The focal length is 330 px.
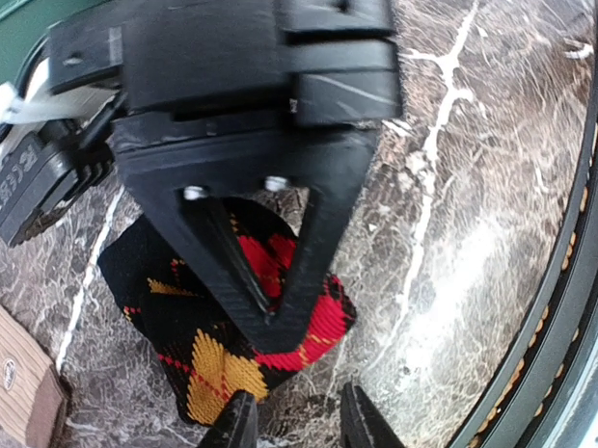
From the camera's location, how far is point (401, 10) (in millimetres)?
207

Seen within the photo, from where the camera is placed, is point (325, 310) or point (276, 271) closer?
point (325, 310)

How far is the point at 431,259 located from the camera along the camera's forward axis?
15.8 centimetres

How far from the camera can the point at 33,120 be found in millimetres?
79

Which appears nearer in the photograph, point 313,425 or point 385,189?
point 313,425

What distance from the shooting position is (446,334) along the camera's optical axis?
0.147 m

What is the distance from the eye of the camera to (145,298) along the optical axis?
137mm

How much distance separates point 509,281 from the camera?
15.1 cm

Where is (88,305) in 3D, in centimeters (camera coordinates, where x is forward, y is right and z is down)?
(16.1, -12.2, 4.7)

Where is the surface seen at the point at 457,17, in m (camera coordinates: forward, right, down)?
(0.204, 0.125, -0.161)

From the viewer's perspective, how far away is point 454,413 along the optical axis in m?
0.135

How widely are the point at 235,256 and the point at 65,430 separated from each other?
0.570 ft

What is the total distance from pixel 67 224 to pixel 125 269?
2.94 inches

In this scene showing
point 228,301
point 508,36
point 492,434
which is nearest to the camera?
point 228,301

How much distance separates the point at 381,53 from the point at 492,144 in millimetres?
163

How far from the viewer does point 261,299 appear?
0.110m

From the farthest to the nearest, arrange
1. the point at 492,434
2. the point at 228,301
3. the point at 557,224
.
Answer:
1. the point at 557,224
2. the point at 492,434
3. the point at 228,301

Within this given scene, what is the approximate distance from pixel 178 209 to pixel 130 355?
0.119 meters

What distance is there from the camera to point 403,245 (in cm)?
16.0

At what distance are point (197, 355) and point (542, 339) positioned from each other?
17.6 centimetres

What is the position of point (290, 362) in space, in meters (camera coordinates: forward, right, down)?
(0.111, -0.003, 0.050)

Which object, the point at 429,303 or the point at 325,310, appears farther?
the point at 429,303

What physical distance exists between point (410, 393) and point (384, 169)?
11.6cm
